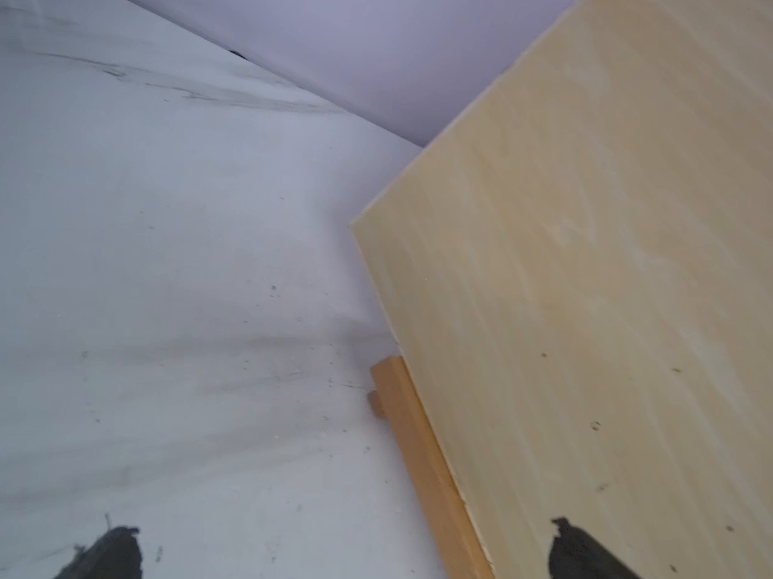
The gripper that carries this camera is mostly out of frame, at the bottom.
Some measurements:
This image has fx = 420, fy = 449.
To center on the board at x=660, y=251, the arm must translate right.
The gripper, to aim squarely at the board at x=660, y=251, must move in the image up.
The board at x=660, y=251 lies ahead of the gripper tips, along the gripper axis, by 5 inches.
